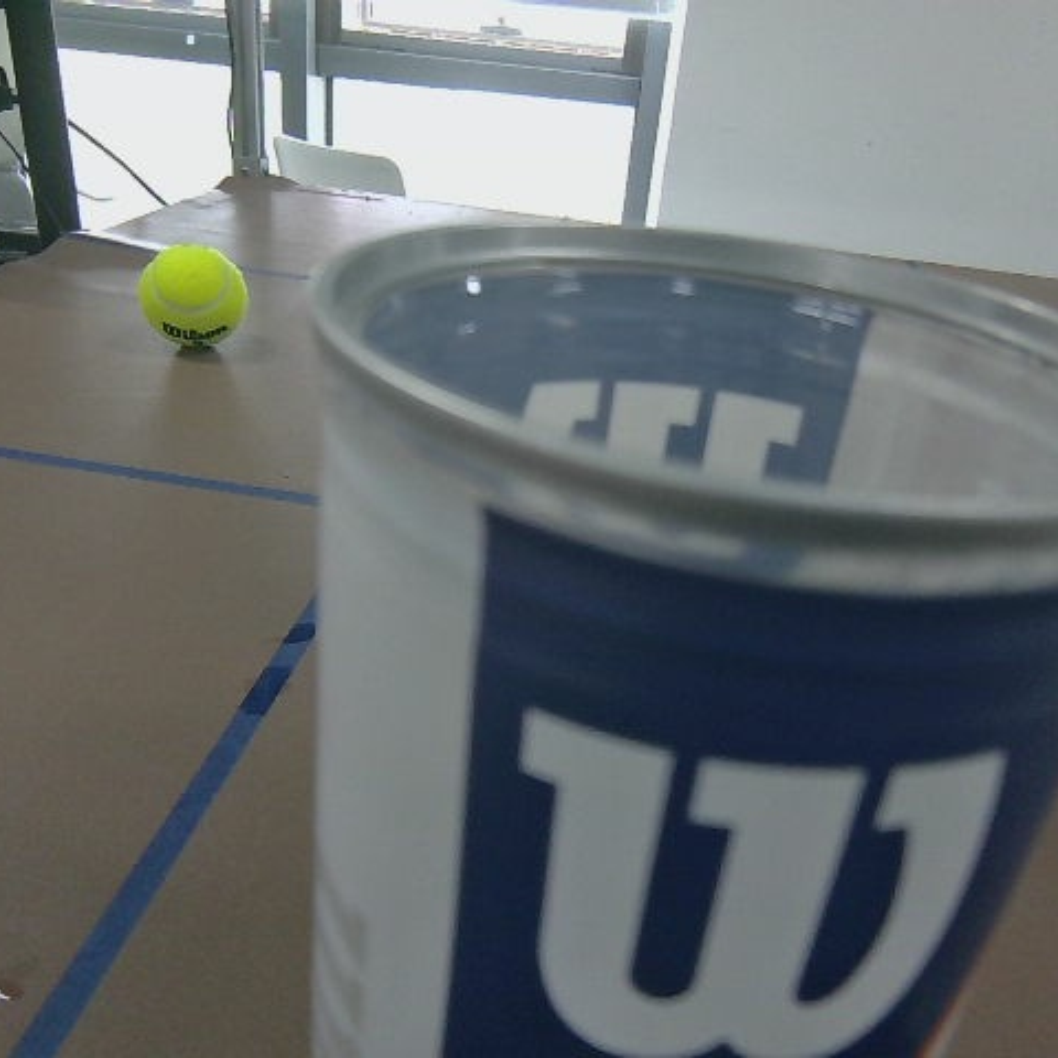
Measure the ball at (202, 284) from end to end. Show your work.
Actual size ≈ 6.5 cm
Endpoints: (158, 329), (228, 259)
Apparent size = √((228 − 158)² + (329 − 259)²) = 99 px
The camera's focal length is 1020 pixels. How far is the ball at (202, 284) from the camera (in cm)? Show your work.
Distance = focal length × actual size / apparent size = 1020 × 6.5 / 99 = 67.0 cm
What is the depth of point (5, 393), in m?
0.593
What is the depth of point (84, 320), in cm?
71.9
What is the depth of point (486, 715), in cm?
12.5
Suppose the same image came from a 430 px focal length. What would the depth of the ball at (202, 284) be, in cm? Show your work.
Distance = focal length × actual size / apparent size = 430 × 6.5 / 99 = 28.2 cm
